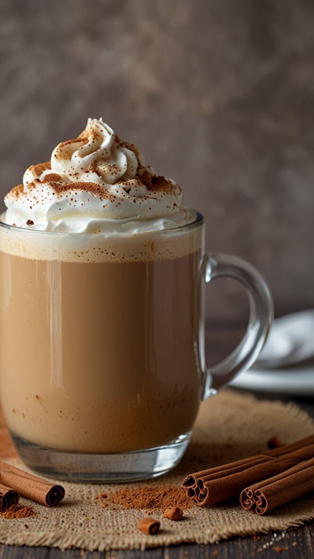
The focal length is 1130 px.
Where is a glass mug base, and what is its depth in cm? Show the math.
Pixel: (103, 461)
Opposite edges: (24, 461), (178, 461)
Apparent size = 178 − 24 = 154 px
True size ≈ 6.0 cm
Distance = focal length × true size ÷ apparent size = 1130 × 6.0 ÷ 154 = 44.0 cm
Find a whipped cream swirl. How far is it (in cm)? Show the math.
Pixel: (95, 189)
Opposite edges: (13, 189), (180, 190)
Apparent size = √((180 − 13)² + (190 − 189)²) = 167 px
True size ≈ 6.3 cm
Distance = focal length × true size ÷ apparent size = 1130 × 6.3 ÷ 167 = 42.6 cm
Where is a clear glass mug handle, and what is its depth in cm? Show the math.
Pixel: (255, 317)
Opposite edges: (215, 393), (241, 259)
Apparent size = √((241 − 215)² + (393 − 259)²) = 136 px
True size ≈ 5.7 cm
Distance = focal length × true size ÷ apparent size = 1130 × 5.7 ÷ 136 = 47.4 cm
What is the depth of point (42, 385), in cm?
43.3
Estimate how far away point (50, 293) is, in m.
0.424
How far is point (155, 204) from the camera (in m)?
0.424
